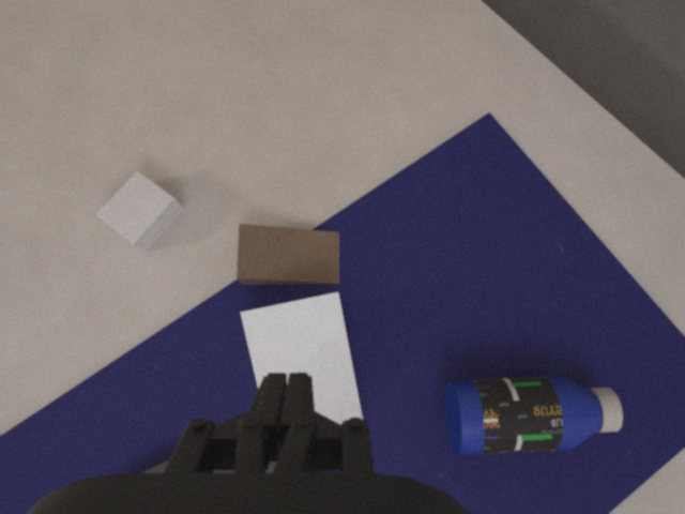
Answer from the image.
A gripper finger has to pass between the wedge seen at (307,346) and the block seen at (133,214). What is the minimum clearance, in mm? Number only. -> 105
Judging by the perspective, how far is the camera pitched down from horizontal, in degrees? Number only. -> 75
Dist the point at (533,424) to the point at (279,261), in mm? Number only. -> 215
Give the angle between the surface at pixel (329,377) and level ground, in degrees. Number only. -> 26
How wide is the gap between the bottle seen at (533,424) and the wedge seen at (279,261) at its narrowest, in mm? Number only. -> 112
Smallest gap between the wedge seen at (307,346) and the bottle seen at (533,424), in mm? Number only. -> 62
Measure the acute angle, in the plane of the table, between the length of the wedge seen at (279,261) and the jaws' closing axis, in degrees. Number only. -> 0
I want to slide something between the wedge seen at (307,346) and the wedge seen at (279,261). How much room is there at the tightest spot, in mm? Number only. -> 16
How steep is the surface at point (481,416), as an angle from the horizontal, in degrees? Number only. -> 3
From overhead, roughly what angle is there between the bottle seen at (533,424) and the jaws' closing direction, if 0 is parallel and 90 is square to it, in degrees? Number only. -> 3
